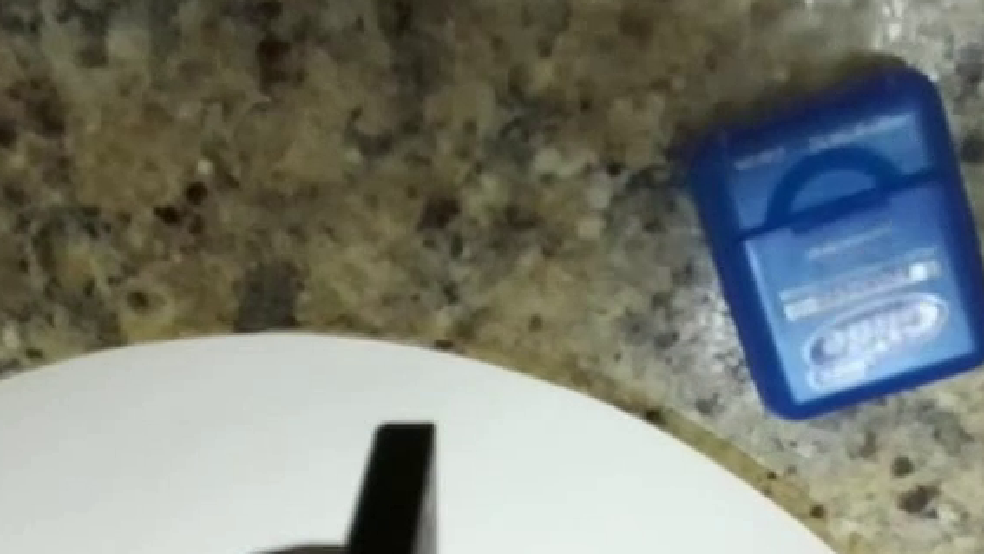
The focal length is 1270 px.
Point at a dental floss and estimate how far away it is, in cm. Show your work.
Position in the image: (852, 244)
Opposite edges: (799, 97), (898, 394)
Span in pixels = sqrt((898 - 799)^2 + (394 - 97)^2) = 313 px
True span ≈ 5.1 cm
Distance = focal length * true span / span in pixels = 1270 * 5.1 / 313 = 20.7 cm
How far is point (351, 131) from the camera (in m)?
0.214
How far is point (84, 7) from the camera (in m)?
0.210
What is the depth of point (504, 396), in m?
0.231
